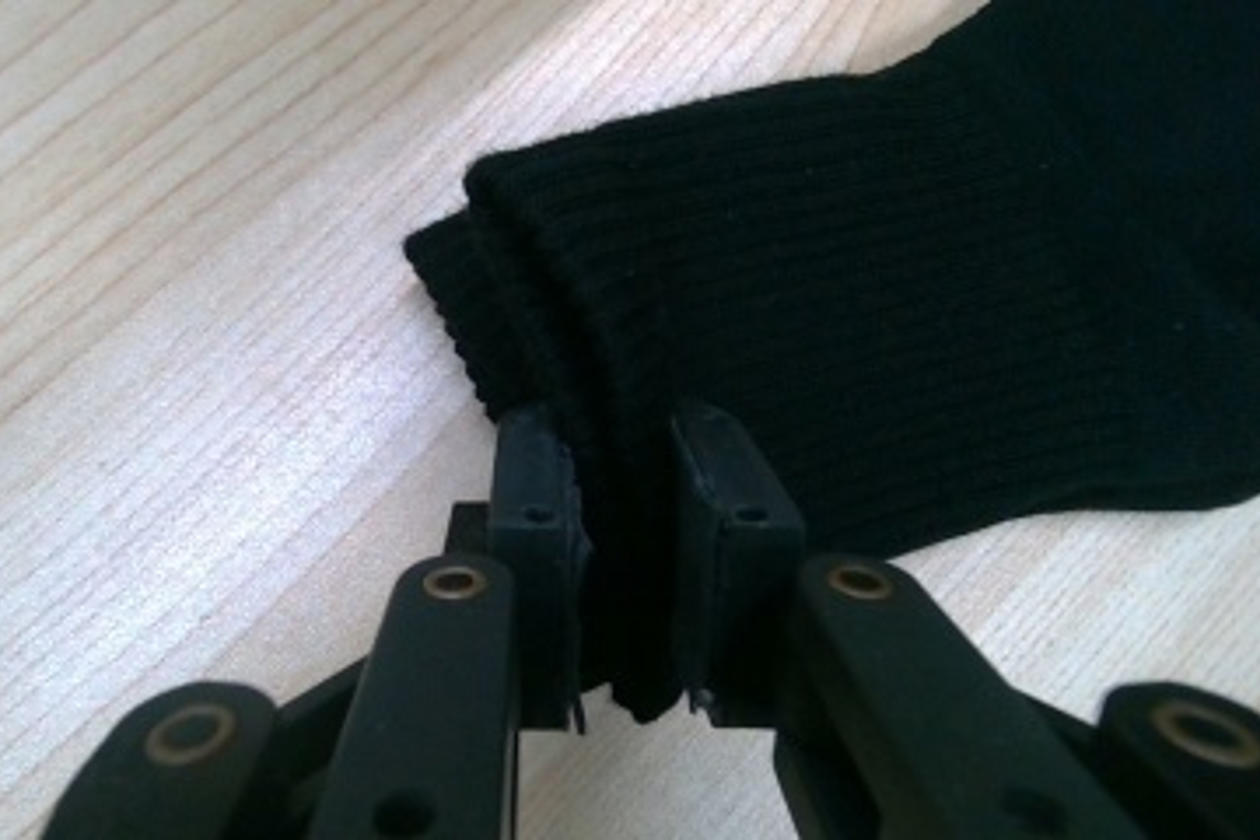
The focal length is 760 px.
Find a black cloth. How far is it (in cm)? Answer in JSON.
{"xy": [929, 257], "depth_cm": 10.6}
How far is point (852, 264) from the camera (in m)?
0.104
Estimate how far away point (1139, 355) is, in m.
0.108
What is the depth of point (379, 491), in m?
0.121
